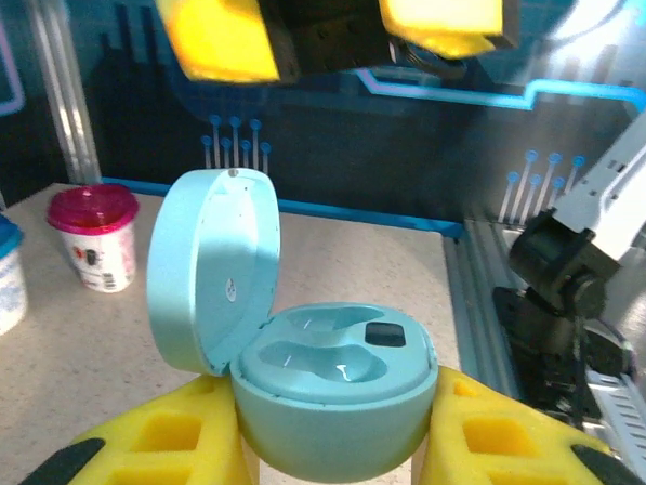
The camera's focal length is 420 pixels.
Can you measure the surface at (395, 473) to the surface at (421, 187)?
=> Just about 0.497 m.
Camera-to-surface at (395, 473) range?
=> That's 0.336 m.
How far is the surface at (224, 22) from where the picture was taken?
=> Maybe 0.163 m.
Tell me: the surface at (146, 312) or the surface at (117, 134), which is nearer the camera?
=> I'd say the surface at (146, 312).
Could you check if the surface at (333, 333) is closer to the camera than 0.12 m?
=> yes
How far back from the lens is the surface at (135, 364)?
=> Its depth is about 0.419 m.
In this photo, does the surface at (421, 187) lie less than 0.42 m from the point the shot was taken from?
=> no
